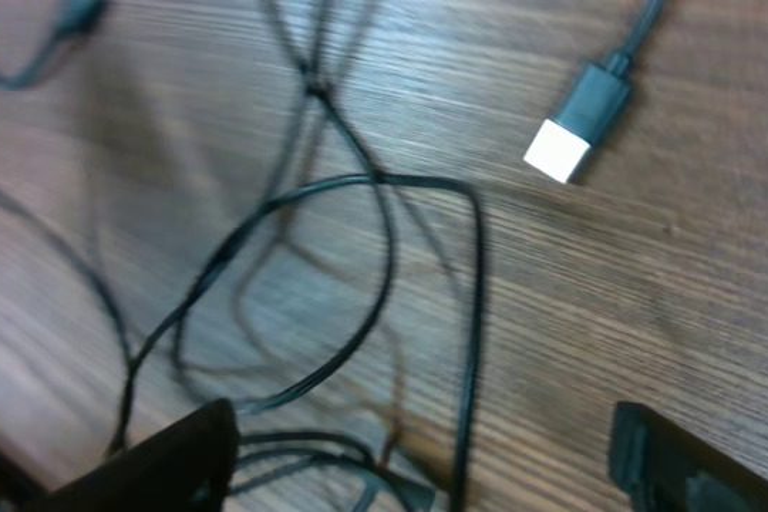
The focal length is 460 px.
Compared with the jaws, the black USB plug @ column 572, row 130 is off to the right.
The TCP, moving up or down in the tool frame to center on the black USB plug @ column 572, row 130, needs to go 5.1 cm up.
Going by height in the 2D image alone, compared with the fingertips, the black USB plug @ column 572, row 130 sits higher.
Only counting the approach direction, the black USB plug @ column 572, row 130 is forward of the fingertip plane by 5.1 cm.
